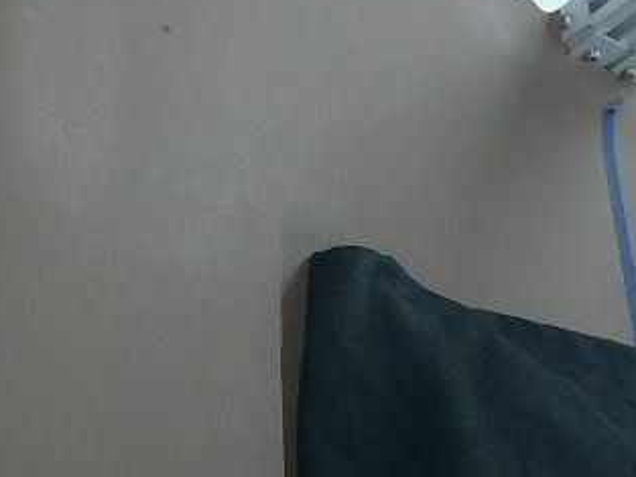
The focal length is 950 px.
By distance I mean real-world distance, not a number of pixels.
| spatial distance point (x=352, y=471) to point (x=429, y=441) | 1.5 inches |
| Euclidean point (x=604, y=78)–point (x=204, y=161) | 11.7 inches |
| point (x=537, y=275) vs point (x=102, y=260) depth delta | 5.2 inches |
| range point (x=102, y=260) to point (x=624, y=175) | 13.0 inches |
| closer: point (x=624, y=175) or point (x=352, y=471) | point (x=352, y=471) |
| point (x=429, y=441) distance to camera | 15.3 inches |
